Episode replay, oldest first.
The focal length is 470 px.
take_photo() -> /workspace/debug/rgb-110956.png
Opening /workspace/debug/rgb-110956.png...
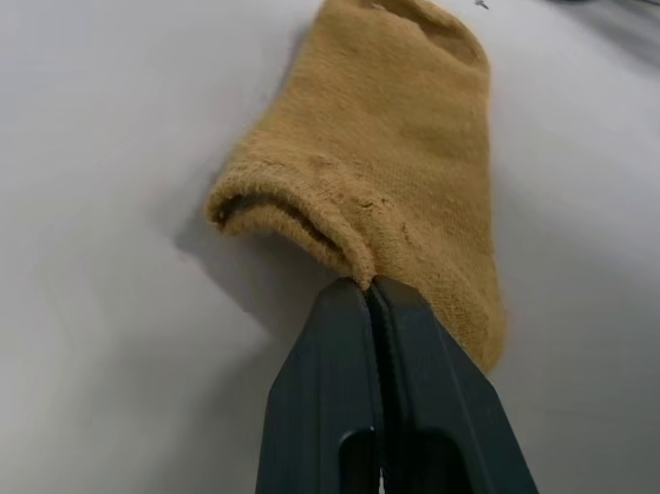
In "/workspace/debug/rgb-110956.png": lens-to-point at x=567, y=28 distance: 24.7 cm
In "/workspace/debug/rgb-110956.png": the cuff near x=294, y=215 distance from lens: 10.5 cm
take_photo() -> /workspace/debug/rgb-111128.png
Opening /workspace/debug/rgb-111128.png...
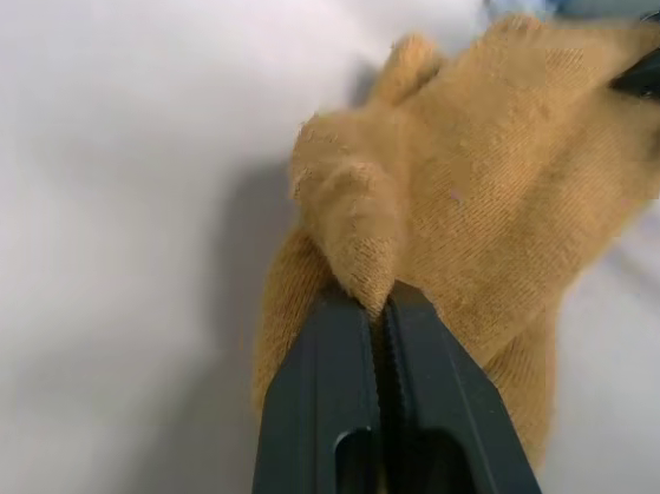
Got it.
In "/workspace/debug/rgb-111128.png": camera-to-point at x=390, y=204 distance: 9.1 cm
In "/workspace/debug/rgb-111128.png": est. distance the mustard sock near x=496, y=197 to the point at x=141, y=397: 9.4 cm
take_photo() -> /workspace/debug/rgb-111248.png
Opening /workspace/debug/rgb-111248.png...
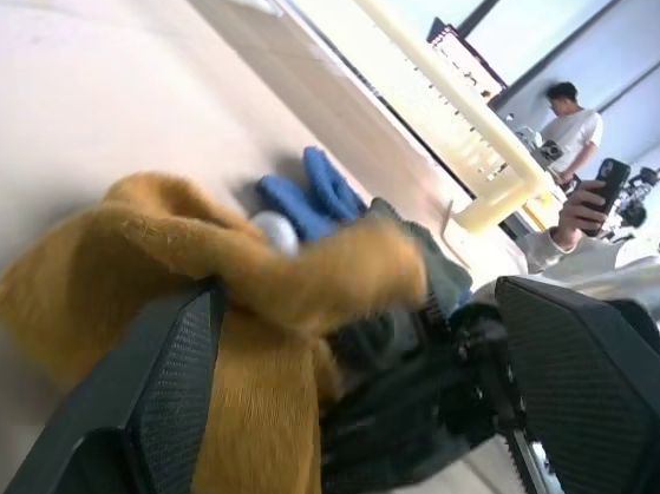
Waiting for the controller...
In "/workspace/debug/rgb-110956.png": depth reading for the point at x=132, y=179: 12.6 cm
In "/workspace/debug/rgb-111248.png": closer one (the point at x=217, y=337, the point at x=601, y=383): The point at x=601, y=383
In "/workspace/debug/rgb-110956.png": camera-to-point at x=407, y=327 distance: 7.4 cm
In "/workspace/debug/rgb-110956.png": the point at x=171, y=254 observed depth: 11.4 cm
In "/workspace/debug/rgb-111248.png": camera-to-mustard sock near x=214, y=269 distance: 9.7 cm
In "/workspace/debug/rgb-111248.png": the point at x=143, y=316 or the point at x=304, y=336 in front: The point at x=143, y=316
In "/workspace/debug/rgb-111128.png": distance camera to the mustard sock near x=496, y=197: 11.8 cm
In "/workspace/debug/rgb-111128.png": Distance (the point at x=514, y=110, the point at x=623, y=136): 5.0 cm
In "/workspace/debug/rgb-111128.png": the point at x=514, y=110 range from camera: 13.1 cm
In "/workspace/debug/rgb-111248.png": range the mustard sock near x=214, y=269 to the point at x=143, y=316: 2.3 cm
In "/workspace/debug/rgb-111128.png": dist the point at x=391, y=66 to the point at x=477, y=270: 7.9 cm
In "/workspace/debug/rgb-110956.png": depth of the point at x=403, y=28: 18.6 cm
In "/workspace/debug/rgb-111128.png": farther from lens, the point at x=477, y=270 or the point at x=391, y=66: The point at x=391, y=66
